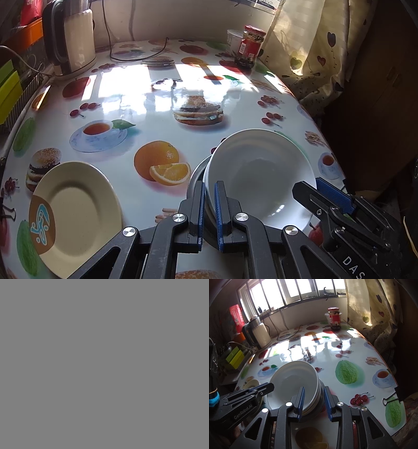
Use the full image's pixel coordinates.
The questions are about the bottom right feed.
Query: From this vantage point, how far off is the point at (324, 355)?
Options: 46.0 cm | 70.8 cm | 29.8 cm
Result: 29.8 cm
Query: In this picture, how far from the camera is the point at (272, 396)?
Options: 3.1 cm | 6.7 cm | 30.5 cm | 14.3 cm
Result: 14.3 cm
Query: Can you tell if the point at (278, 337) is closer to the camera than the point at (347, 351)?
Options: Yes | No
Result: No
Query: Give me the depth of the point at (283, 368).
Options: 17.1 cm | 5.5 cm | 30.0 cm | 9.7 cm
Result: 17.1 cm
Query: Tell me the distance from the camera to the point at (299, 428).
Options: 4.3 cm | 2.3 cm | 8.0 cm | 15.1 cm
Result: 15.1 cm
